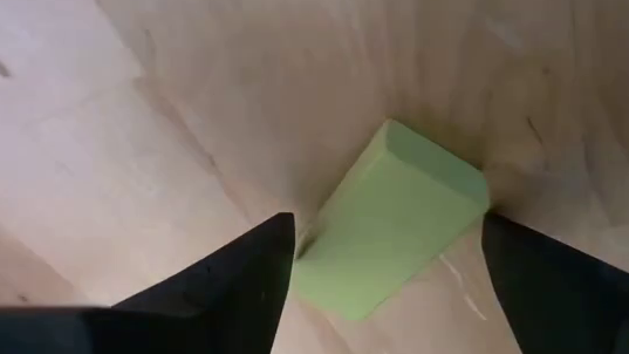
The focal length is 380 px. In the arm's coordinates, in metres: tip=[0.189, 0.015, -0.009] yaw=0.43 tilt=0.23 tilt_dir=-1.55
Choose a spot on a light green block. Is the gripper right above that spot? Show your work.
Light green block: at (391, 218)
Going straight down, the gripper lands at: (393, 235)
Gap right in the picture ~ -0.001 m
Gap up in the picture ~ 0.012 m
Picture right, in the arm's axes = (cos(yaw), sin(yaw)) = (cos(0.43), sin(0.43)) = (0.909, 0.417)
Picture up, in the arm's axes = (-sin(yaw), cos(yaw)) = (-0.417, 0.909)
Move = gap right * picture right + gap up * picture up = -0.001 * (0.909, 0.417) + 0.012 * (-0.417, 0.909) = (-0.006, 0.010) m
Goal = tip + move = (0.189, 0.015) + (-0.006, 0.010) = (0.183, 0.025) m
Distance to move = sqrt((-0.006)**2 + 0.010**2) = 0.012 m
Lined up (within 0.02 m)? 0.012 < 0.02, so yes
